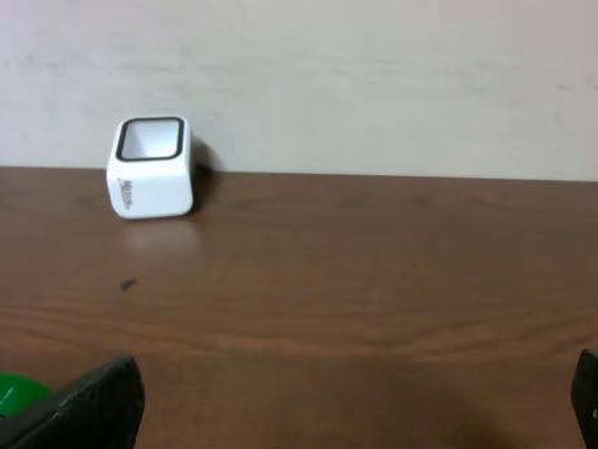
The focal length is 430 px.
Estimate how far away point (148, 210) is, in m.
0.48
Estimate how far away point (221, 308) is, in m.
0.36
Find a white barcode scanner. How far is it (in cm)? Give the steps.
Position in the image: (150, 163)
Edge pixels: (107, 167), (192, 167)
Apparent size = 192 - 107 = 85 px
True size ≈ 8.9 cm
Depth = focal length · true size / apparent size = 430 · 8.9 / 85 = 45.0 cm
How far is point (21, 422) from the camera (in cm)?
6.7
